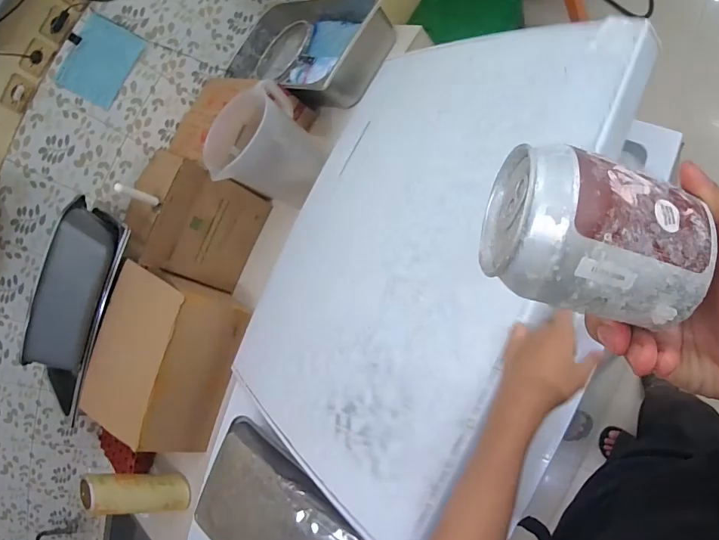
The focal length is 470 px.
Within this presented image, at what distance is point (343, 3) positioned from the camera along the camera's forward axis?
120.6cm

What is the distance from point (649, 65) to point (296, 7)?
1.135 m

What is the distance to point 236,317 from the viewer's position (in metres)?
1.084

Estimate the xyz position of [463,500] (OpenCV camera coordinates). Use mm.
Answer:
(91, 220, 399)

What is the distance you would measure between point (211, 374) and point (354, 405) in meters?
0.549

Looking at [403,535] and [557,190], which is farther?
[403,535]

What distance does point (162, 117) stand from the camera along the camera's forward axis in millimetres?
1230

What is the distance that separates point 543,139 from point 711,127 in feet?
4.391

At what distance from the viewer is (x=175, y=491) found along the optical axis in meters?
1.043

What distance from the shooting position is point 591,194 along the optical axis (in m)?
0.147

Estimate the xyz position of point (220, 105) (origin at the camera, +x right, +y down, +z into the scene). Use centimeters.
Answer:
(-40.0, -44.6, 120.0)

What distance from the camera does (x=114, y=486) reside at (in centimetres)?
91.6

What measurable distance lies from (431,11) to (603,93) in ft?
3.922

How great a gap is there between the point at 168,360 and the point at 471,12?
140.8cm

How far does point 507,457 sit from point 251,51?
1379 mm

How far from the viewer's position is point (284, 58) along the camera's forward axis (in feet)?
4.509

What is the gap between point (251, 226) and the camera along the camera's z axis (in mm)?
1165

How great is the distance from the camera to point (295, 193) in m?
1.161

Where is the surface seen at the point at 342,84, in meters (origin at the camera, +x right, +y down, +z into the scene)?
(-0.055, -0.440, 1.059)
